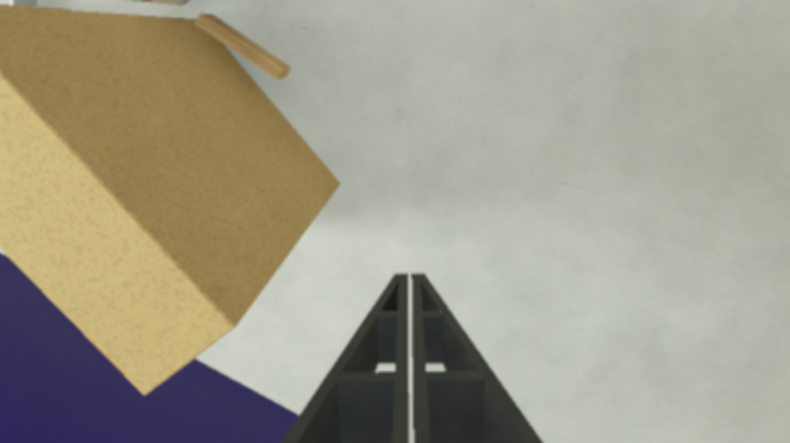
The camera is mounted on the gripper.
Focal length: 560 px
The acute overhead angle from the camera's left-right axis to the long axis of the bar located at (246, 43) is 34 degrees.
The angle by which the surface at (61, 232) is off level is 0 degrees.
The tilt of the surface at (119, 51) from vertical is 0 degrees.
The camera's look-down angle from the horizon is 70 degrees.
